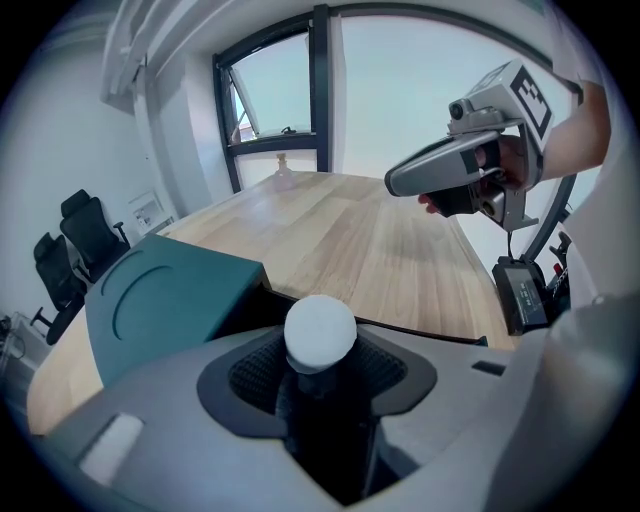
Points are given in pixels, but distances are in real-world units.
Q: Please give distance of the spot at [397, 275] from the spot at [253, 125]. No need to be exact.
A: 178 cm
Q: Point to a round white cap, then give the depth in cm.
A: [321, 326], 8 cm
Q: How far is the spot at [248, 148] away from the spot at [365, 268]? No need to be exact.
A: 136 cm
